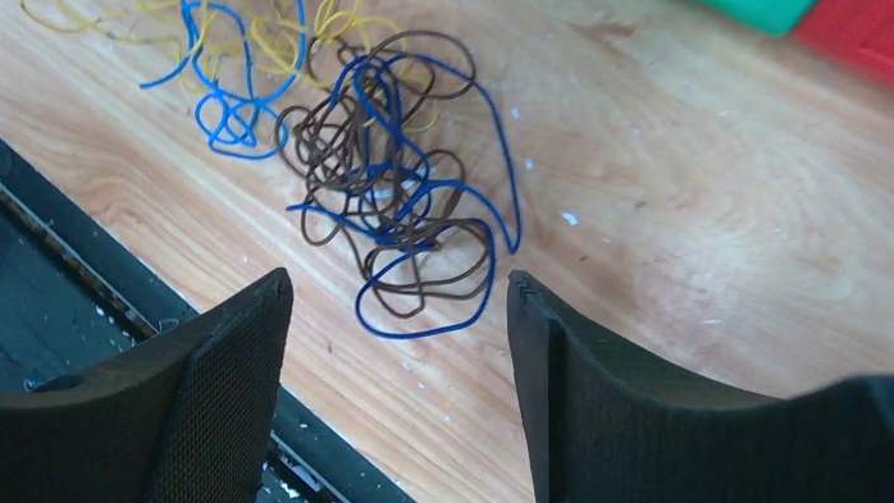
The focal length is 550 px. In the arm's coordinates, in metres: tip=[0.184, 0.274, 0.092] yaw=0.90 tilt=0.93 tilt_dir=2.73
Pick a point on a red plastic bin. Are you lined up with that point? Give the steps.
Red plastic bin: pixel (885, 22)
Going straight down, the gripper lands at: (472, 263)
Offset right in the picture ≈ 0.123 m
Offset up in the picture ≈ 0.070 m
Picture right, in the arm's axes = (cos(yaw), sin(yaw)) = (cos(0.90), sin(0.90)) = (0.622, 0.783)
Picture up, in the arm's axes = (-sin(yaw), cos(yaw)) = (-0.783, 0.622)
Move = offset right × picture right + offset up × picture up = 0.123 × (0.622, 0.783) + 0.070 × (-0.783, 0.622) = (0.022, 0.140) m
Goal = tip + move = (0.184, 0.274) + (0.022, 0.140) = (0.206, 0.414) m
Distance to move = √(0.022² + 0.140²) = 0.142 m
Lined up (within 0.02 m)? 0.142 ≥ 0.02, so no
